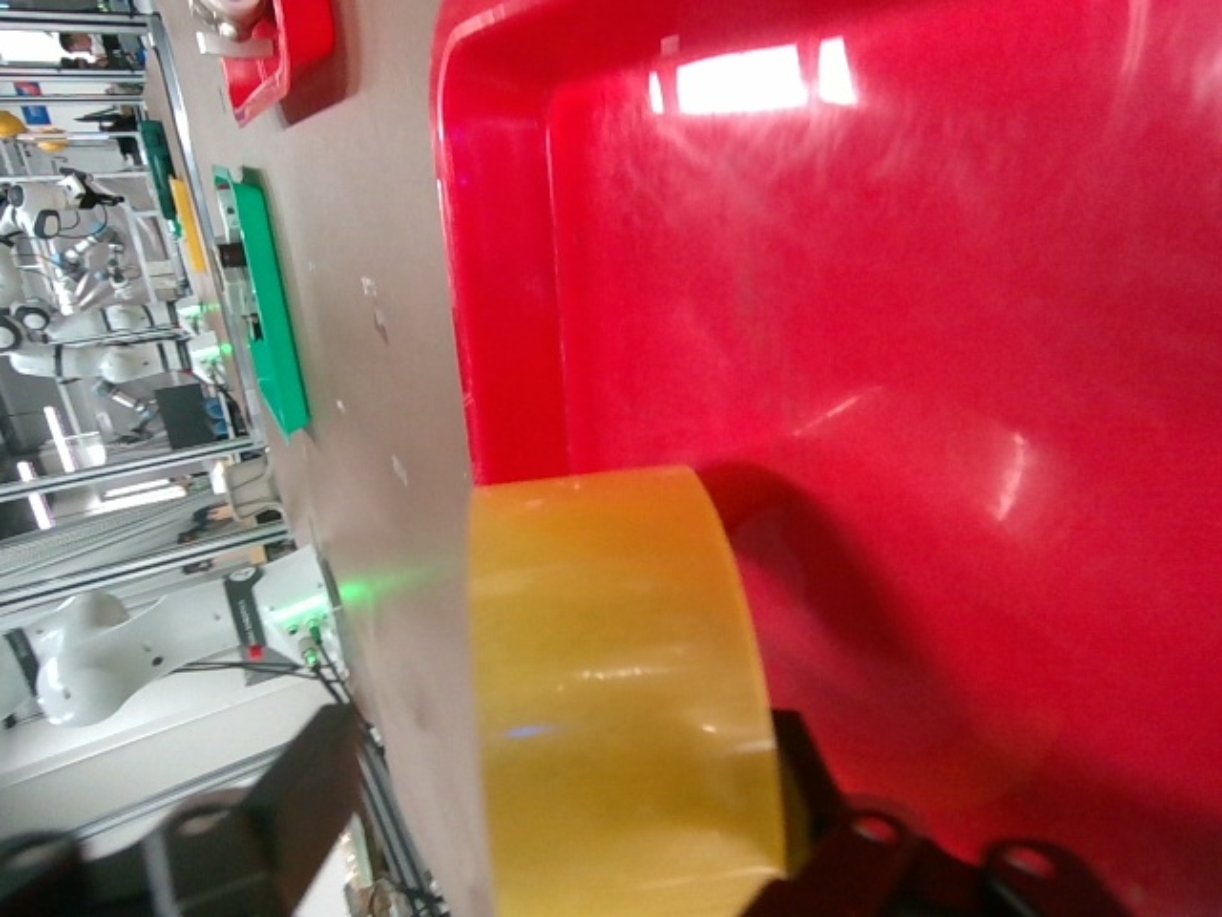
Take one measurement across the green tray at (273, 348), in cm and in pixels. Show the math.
Real size ~ 29.8 cm
Edges: (238, 181), (291, 432)
Apparent size = sqrt((291 - 238)**2 + (432 - 181)**2) = 257 px
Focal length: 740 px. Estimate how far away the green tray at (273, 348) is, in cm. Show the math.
Depth = focal length * real size / apparent size = 740 * 29.8 / 257 = 85.8 cm
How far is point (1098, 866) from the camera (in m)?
0.124
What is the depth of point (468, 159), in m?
0.224
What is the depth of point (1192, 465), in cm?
9.8
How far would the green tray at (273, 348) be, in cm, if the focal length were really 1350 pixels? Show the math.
Depth = focal length * real size / apparent size = 1350 * 29.8 / 257 = 156.5 cm
